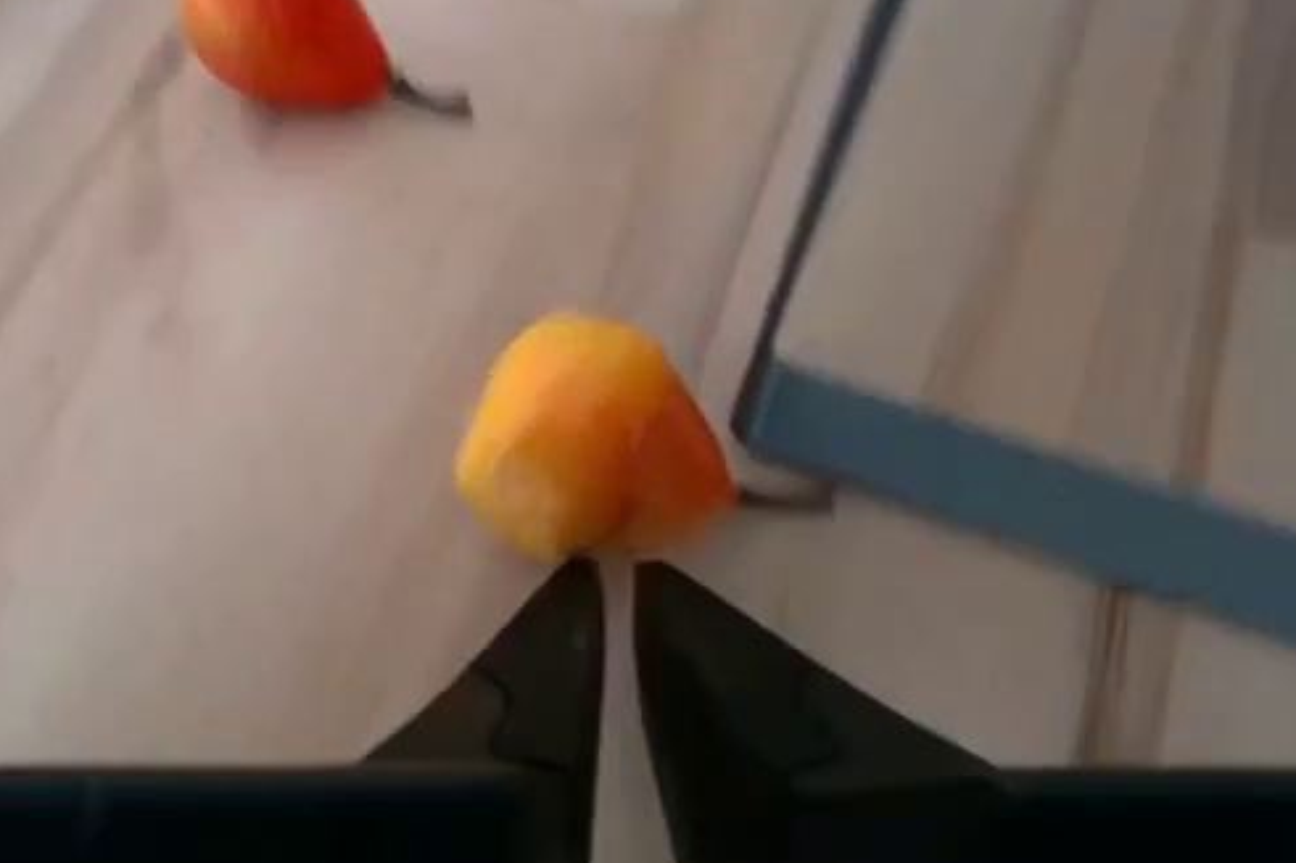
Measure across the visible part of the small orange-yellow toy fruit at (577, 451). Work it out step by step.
True size ≈ 3.0 cm
Opposite edges: (483, 515), (680, 383)
Size in the image = √((680 − 483)² + (515 − 383)²) = 237 px
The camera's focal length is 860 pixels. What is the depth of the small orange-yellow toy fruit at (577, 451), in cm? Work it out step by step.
Depth = focal length × true size / size in the image = 860 × 3.0 / 237 = 10.9 cm
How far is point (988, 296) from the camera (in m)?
0.131
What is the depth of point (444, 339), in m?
0.134
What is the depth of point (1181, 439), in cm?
12.1
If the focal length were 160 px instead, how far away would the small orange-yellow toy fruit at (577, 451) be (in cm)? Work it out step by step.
Depth = focal length × true size / size in the image = 160 × 3.0 / 237 = 2.0 cm
